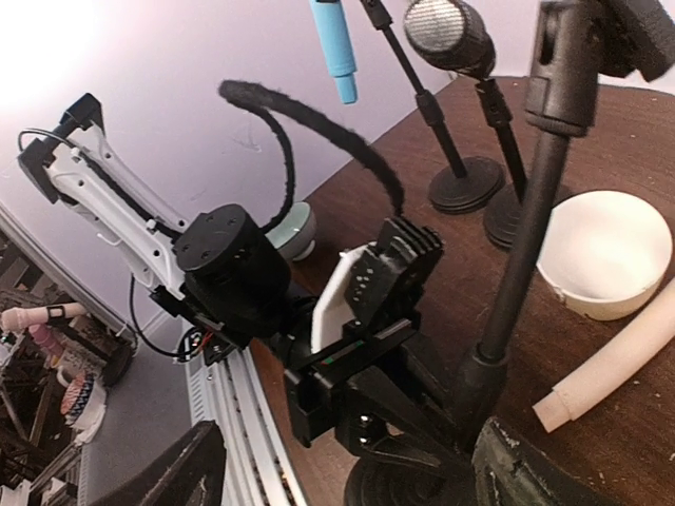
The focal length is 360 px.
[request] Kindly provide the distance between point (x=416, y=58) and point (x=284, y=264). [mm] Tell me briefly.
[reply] Around 743 mm.
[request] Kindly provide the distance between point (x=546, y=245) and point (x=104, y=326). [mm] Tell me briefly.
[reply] Around 883 mm.
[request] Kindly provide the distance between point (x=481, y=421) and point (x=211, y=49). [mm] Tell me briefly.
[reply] Around 735 mm.
